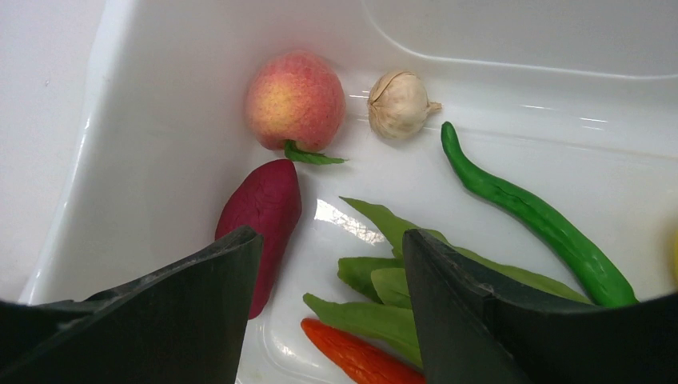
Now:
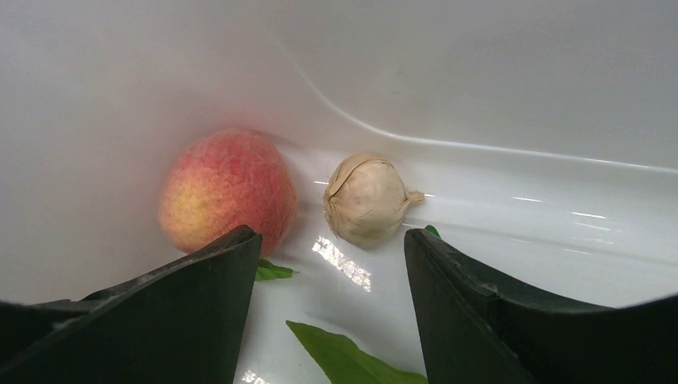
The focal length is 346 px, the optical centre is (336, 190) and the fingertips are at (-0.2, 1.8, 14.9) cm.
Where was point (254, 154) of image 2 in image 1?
[319, 66]
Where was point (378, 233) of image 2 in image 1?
[409, 127]
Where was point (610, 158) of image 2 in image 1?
[599, 70]
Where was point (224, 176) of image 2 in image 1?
[301, 79]
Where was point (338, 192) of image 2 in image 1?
[379, 97]
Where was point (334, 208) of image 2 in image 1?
[376, 109]
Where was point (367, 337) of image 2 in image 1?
[398, 206]
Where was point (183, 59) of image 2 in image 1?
out of view
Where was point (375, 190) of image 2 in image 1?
[408, 93]
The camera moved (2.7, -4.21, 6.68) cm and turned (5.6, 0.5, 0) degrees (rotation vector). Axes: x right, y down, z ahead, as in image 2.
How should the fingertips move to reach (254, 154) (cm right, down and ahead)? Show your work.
Same point in image 1: (319, 66)
Lens distortion: small
Without the rotation = (319, 66) rotated by (-5.6, -0.5, 0) degrees = (317, 103)
Shift in x = 317 - 254 = 63 px
Pixels from centre = 317 - 336 = -19 px
Depth = (focal length * move right - pixels from centre * move ahead) / shift = (346 * 2.7 - (-19) * 6.68) / 63 = (934.2 - (-126.92)) / 63 = 1061.12 / 63 = 16.8 cm
Right of the camera = (x - centre x) * depth / focal length = (254 - 336) * 16.8 / 346 = -4.0 cm
Down from the camera = (y - centre y) * depth / focal length = (154 - 190) * 16.8 / 346 = -1.7 cm
From the fingertips = (right, down, depth) - fingertips = (-4.0, -1.7, 16.8) - (-0.2, 1.8, 14.9) = (-3.8, -3.5, 1.9) cm
Between the fingers? no
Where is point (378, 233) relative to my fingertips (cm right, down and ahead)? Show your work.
Same point in image 1: (409, 127)
Lens distortion: small
Without the rotation = (409, 127) rotated by (-5.6, -0.5, 0) degrees = (405, 162)
Shift in y = 162 - 233 = -71 px
Pixels from centre = 162 - 190 = -28 px
Depth = (focal length * move down - pixels from centre * move ahead) / shift = (346 * (-4.21) - (-28) * 6.68) / (-71) = (-1456.66 - (-187.04)) / (-71) = -1269.62 / (-71) = 17.9 cm
Right of the camera = (x - centre x) * depth / focal length = (378 - 336) * 17.9 / 346 = 2.2 cm
Down from the camera = (y - centre y) * depth / focal length = (233 - 190) * 17.9 / 346 = 2.2 cm
From the fingertips = (right, down, depth) - fingertips = (2.2, 2.2, 17.9) - (-0.2, 1.8, 14.9) = (2.4, 0.4, 3.0) cm
Between the fingers? no
